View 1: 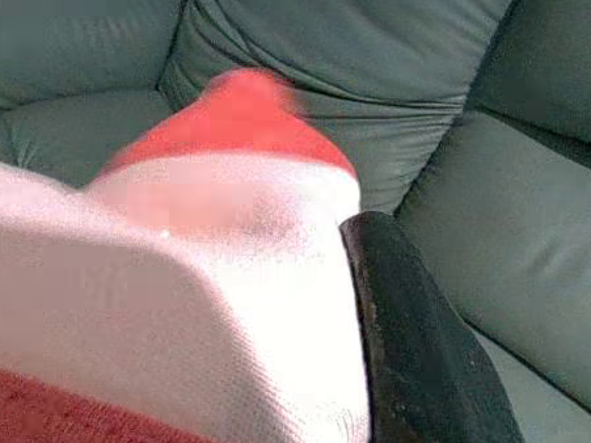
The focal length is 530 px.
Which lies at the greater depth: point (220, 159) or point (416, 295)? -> Point (220, 159)
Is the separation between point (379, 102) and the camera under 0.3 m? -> No
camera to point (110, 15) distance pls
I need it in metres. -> 0.810 m
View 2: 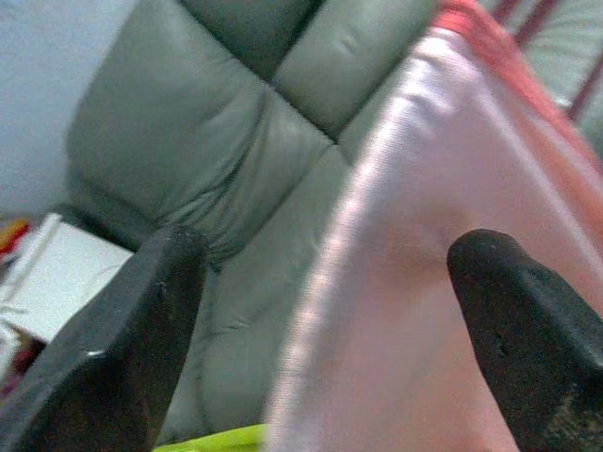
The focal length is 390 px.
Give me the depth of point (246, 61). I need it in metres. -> 0.958 m
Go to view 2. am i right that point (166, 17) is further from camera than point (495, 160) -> Yes
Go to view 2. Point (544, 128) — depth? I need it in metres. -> 0.108 m
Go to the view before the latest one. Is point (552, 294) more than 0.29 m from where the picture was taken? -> Yes
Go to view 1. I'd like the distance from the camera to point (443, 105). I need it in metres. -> 0.679 m
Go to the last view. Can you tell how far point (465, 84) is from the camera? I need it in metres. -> 0.089 m
